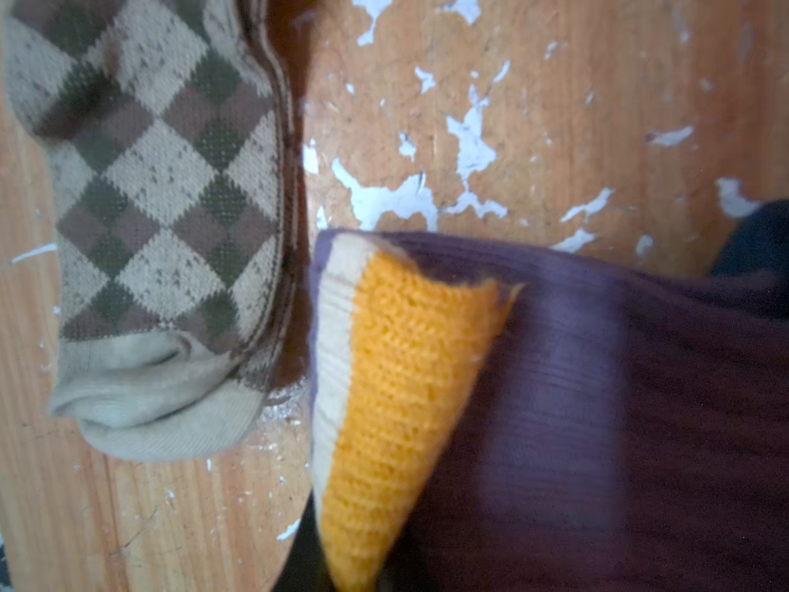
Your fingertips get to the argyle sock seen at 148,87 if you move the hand 0.057 m left, 0.093 m up and 0.047 m forward.
